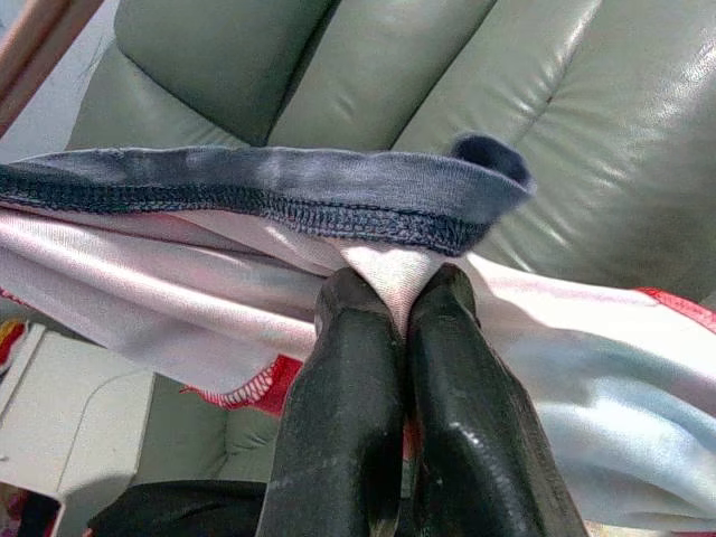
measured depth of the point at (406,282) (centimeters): 7.8
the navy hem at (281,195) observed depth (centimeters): 9.5
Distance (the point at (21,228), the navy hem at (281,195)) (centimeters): 6.7
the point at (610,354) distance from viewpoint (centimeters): 13.2
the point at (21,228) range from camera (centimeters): 10.8
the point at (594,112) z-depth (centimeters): 47.3
